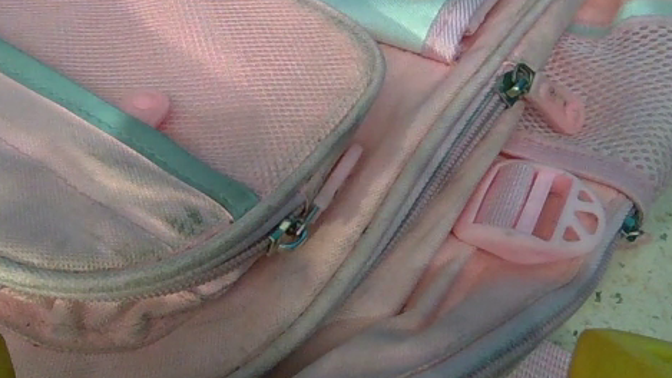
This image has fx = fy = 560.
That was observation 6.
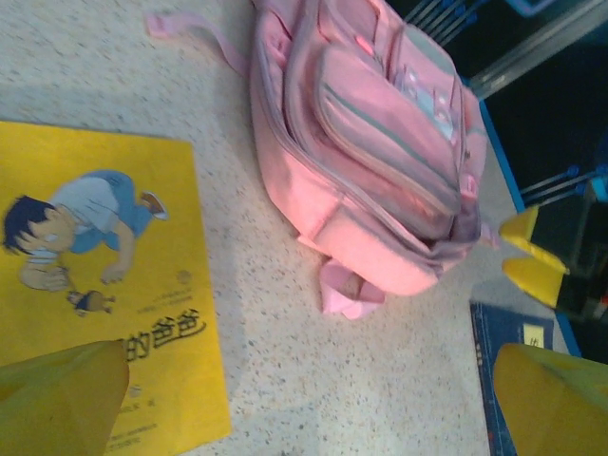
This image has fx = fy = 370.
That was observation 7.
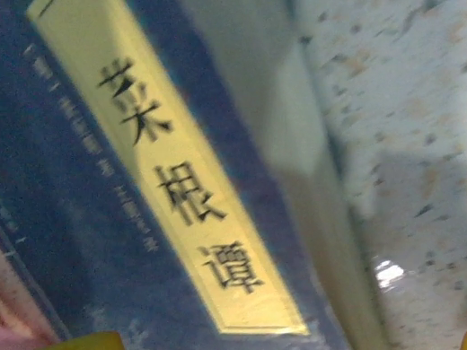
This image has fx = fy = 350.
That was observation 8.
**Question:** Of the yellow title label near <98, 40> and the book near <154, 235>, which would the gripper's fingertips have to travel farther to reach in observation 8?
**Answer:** The yellow title label

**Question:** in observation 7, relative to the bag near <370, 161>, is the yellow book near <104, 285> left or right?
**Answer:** Left

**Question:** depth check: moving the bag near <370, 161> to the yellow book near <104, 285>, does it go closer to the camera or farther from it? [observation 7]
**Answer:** Closer

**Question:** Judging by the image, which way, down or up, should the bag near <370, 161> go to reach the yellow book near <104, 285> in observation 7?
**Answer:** Down

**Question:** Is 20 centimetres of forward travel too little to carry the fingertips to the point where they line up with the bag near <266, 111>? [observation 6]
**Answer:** No

